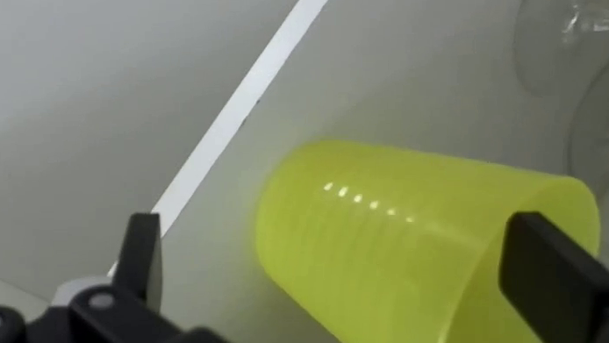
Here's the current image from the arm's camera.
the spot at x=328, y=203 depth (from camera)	21 cm
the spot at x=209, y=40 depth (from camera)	51 cm
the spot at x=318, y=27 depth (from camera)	22 cm
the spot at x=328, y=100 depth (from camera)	23 cm
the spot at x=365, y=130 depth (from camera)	25 cm
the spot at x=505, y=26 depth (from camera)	30 cm
